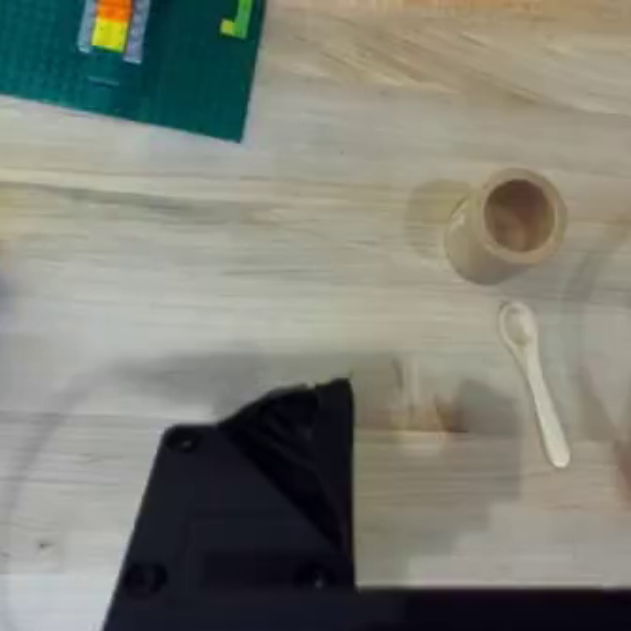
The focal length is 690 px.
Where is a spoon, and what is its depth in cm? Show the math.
Position in the image: (518, 322)
Edges: (511, 300), (554, 465)
Span in pixels = √((554 − 511)² + (465 − 300)²) = 171 px
True span ≈ 11.0 cm
Depth = focal length × true span ÷ span in pixels = 690 × 11.0 ÷ 171 = 44.4 cm
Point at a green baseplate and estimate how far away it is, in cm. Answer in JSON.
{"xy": [182, 91], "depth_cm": 43.3}
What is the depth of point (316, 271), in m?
0.437
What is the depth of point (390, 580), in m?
0.423
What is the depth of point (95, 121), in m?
0.426
